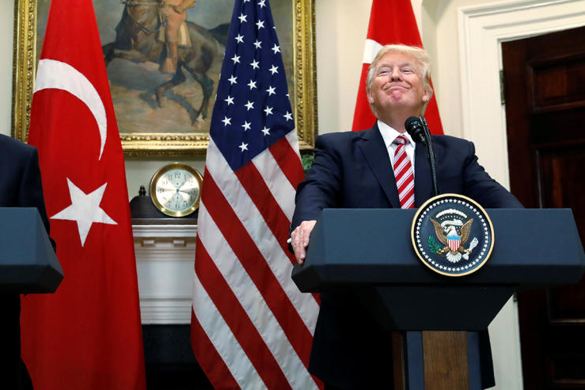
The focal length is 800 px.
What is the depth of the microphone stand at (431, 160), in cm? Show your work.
Opposite edges: (423, 116), (437, 194)
Real span: about 19.8 cm
Span in the image = sqrt((437 - 423)^2 + (194 - 116)^2) = 79 px
Depth = focal length * real span / span in the image = 800 * 19.8 / 79 = 200.5 cm
